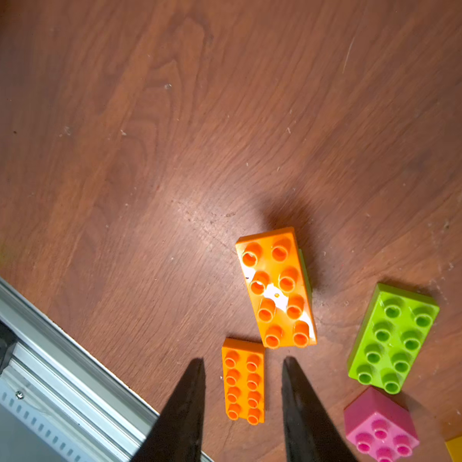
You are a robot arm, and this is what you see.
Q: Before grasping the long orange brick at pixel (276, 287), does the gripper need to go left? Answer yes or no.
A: no
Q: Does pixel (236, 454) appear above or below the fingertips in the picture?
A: Below.
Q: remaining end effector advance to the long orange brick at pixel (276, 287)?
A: About 5.0 centimeters.
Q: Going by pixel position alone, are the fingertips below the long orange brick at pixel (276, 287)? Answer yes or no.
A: Yes.
